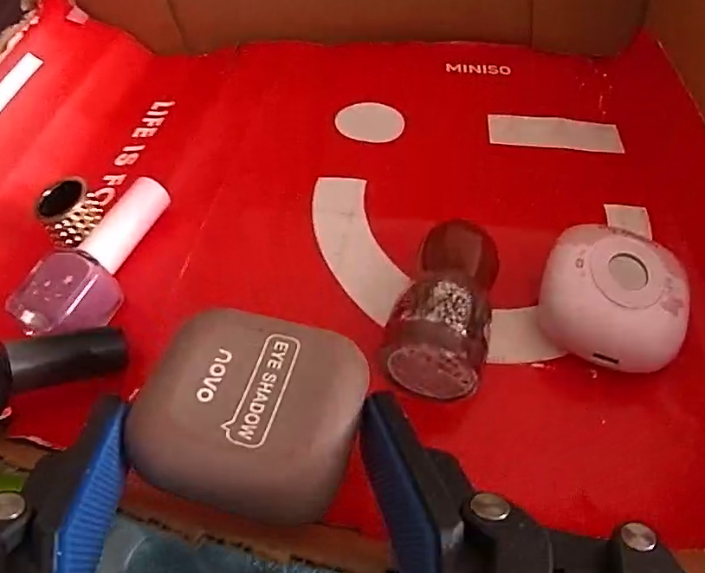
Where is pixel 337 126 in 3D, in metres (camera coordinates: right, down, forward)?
(-0.005, -0.073, 0.237)

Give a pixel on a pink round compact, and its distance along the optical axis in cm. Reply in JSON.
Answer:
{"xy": [616, 296], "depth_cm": 14.3}

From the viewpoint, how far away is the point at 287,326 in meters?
0.122

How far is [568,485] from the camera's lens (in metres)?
0.135

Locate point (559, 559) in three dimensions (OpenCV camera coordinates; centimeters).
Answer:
(3.7, 4.4, 7.5)

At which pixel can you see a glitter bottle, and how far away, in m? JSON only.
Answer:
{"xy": [443, 318], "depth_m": 0.140}

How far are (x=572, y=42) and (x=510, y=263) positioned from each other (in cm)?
15.9

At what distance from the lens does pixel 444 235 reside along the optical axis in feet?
0.535

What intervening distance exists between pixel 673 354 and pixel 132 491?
0.152 m

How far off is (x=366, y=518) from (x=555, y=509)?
0.053 m

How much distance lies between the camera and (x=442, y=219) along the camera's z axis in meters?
0.199

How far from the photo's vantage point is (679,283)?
0.467 feet

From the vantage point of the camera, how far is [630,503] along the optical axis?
128 mm

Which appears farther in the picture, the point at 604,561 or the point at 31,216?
the point at 31,216

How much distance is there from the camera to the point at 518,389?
0.508 feet

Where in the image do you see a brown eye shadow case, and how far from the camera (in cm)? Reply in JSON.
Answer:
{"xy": [248, 413], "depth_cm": 10.4}

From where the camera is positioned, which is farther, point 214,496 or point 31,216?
point 31,216

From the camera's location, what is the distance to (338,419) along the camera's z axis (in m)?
0.106

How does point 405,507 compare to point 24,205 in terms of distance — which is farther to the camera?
point 24,205

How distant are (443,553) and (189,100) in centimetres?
26.1
